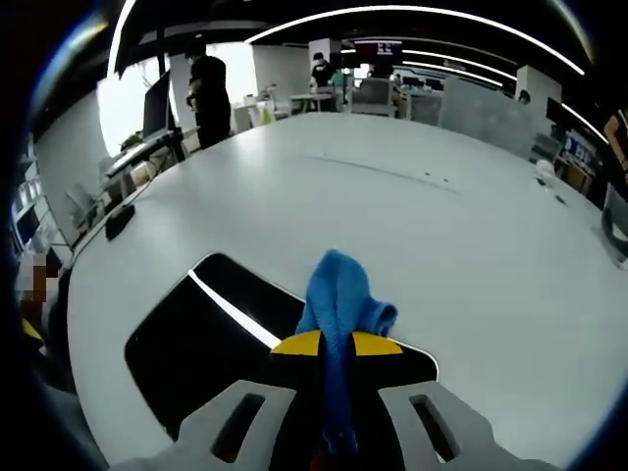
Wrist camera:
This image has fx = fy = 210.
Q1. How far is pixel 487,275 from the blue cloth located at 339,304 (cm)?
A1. Around 15.4 cm

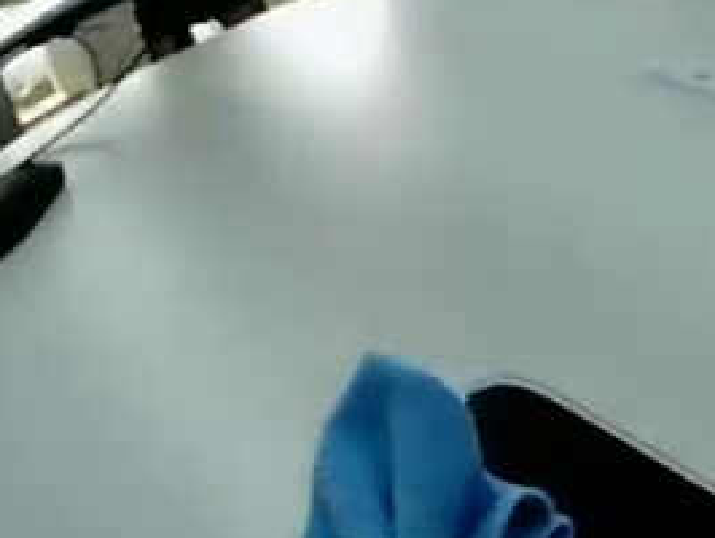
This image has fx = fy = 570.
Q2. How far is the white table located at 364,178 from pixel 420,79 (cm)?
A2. Around 12.8 cm

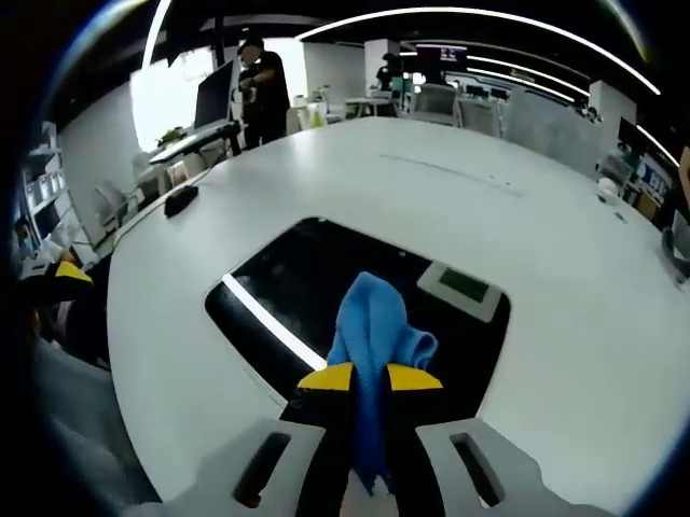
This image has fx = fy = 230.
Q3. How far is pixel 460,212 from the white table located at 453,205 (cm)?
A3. Around 1.9 cm

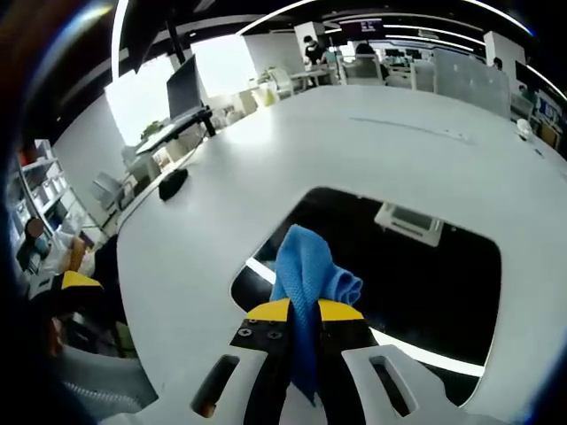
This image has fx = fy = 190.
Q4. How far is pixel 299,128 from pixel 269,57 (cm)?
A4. Around 571.7 cm

